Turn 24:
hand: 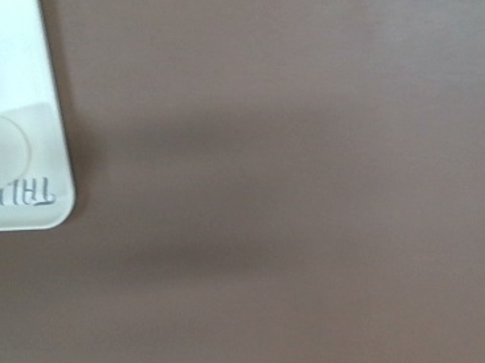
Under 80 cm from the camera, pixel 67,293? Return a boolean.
True
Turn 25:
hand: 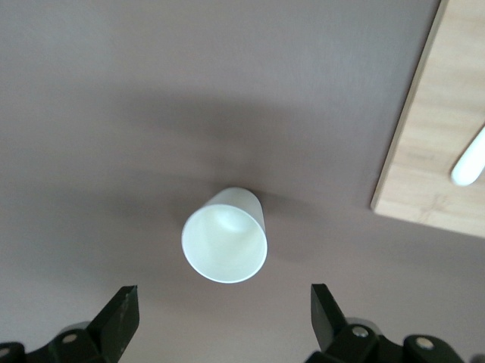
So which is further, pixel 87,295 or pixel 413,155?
Pixel 87,295.
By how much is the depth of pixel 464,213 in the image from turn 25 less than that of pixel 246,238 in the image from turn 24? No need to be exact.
15 cm.
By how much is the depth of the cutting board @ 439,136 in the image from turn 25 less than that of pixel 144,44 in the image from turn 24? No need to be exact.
15 cm.
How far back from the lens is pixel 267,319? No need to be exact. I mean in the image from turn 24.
45 cm.
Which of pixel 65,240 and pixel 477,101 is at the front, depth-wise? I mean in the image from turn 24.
Pixel 477,101.
